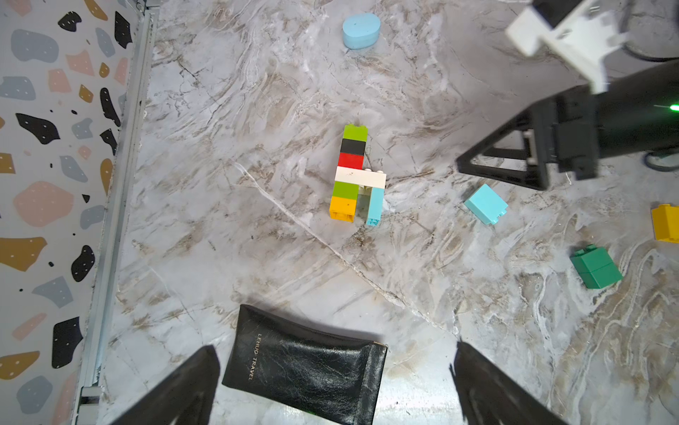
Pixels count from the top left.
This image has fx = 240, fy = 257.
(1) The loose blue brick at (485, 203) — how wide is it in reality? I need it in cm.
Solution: About 4.2 cm.
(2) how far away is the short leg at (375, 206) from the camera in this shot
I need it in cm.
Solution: It's 30.0 cm away.
